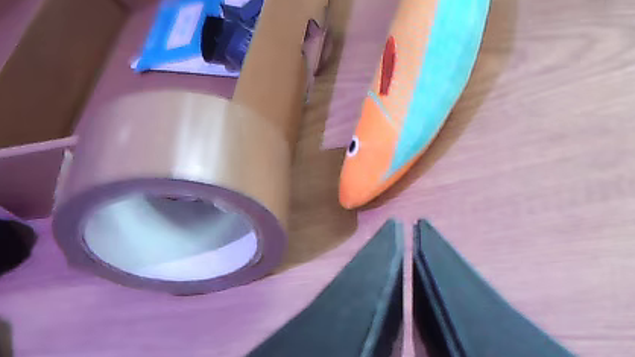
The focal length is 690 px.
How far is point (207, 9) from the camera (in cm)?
54.3
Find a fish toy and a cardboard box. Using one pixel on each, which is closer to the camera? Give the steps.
Fish toy: at (417, 53), depth ≈ 35.3 cm
Cardboard box: at (287, 18), depth ≈ 42.8 cm
Compare the depths: 35.3 < 42.8
Closer to the camera: fish toy
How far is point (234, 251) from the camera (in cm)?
35.9
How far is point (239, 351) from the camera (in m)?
0.343
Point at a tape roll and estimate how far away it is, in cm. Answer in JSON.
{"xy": [175, 192], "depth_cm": 30.3}
